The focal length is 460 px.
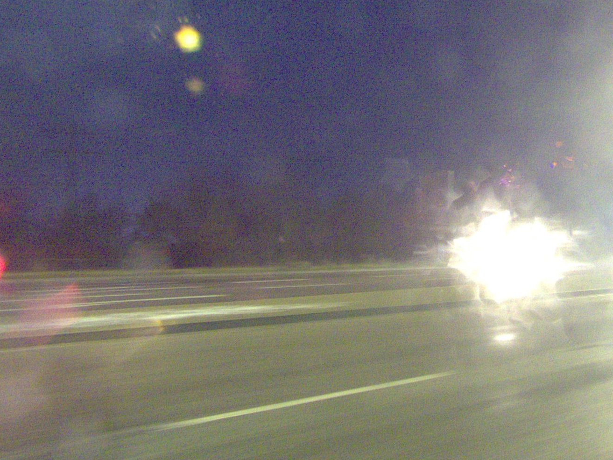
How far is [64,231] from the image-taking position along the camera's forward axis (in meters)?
56.5

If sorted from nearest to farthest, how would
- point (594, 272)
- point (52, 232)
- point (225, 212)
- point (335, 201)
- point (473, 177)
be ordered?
1. point (594, 272)
2. point (225, 212)
3. point (335, 201)
4. point (473, 177)
5. point (52, 232)

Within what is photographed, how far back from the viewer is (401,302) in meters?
9.02

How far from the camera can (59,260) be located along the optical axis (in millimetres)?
29748

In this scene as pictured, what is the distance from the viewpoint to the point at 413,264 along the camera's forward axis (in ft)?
93.0

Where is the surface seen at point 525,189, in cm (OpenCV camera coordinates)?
(2425, -434, 4864)

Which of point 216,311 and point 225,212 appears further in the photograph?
point 225,212

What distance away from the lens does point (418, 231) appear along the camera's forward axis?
38.8m

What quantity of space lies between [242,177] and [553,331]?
32976mm

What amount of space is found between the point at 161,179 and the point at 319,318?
3148 centimetres

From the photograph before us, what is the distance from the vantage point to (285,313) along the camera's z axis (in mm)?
7960

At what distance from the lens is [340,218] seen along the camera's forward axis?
34.9 m

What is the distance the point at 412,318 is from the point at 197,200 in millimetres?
30986

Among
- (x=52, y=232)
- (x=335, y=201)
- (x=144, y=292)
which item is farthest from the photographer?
(x=52, y=232)

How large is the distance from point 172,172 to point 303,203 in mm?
11232

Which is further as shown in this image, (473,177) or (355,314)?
(473,177)

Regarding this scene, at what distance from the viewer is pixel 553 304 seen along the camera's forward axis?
9098mm

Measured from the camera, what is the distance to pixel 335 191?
3645cm

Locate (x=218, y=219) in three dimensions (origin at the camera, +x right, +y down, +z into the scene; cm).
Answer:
(-567, -66, 3096)

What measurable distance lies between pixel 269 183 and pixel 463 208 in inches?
694

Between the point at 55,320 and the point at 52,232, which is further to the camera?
the point at 52,232

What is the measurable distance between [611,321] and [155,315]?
7.57 metres

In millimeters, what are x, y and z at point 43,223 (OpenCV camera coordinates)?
(-28691, -653, 54496)
